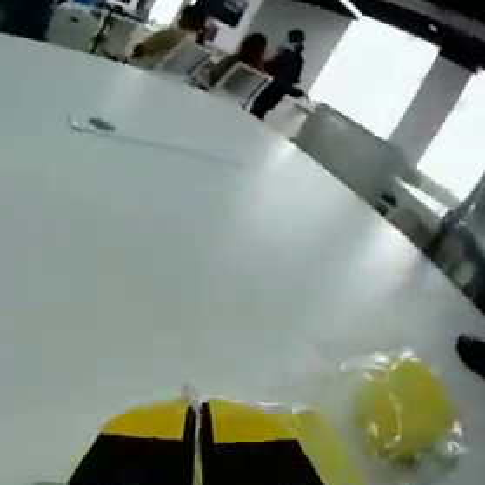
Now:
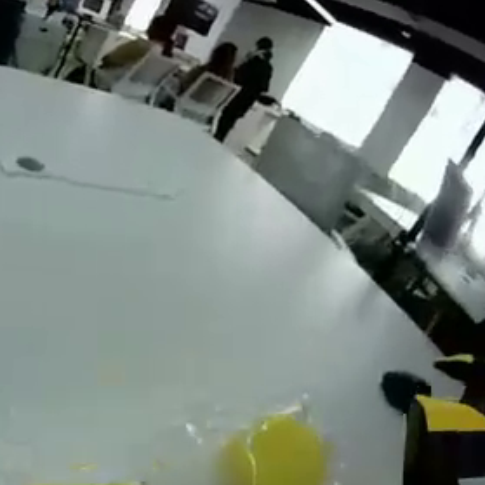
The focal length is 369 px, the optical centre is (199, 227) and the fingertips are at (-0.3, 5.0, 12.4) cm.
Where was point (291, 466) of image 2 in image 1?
[425, 403]
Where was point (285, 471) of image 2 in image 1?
[421, 408]
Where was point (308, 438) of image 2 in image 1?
[433, 379]
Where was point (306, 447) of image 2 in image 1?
[434, 386]
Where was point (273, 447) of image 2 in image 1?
[406, 386]
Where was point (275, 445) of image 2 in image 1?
[407, 384]
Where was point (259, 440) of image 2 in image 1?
[394, 379]
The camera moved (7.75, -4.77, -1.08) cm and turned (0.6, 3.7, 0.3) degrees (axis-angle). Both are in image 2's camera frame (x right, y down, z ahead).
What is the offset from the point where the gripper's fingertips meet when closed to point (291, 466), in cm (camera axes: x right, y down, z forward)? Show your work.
Same point in image 1: (425, 403)
Lens distortion: too large to triangulate
Depth by eye ≈ 21.7 cm
Right of the camera ≈ 6.6 cm
Down from the camera ≈ 17.1 cm
From the fingertips = (right, down, depth) - fingertips = (6.6, 17.1, 21.7) - (-0.3, 5.0, 12.4) = (6.9, 12.1, 9.3) cm
Between the fingers? no
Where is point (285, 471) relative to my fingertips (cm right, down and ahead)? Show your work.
Same point in image 1: (421, 408)
Lens distortion: too large to triangulate
Depth by eye ≈ 21.3 cm
Right of the camera ≈ 6.1 cm
Down from the camera ≈ 17.2 cm
From the fingertips = (right, down, depth) - fingertips = (6.1, 17.2, 21.3) - (-0.3, 5.0, 12.4) = (6.4, 12.2, 8.9) cm
Between the fingers? no
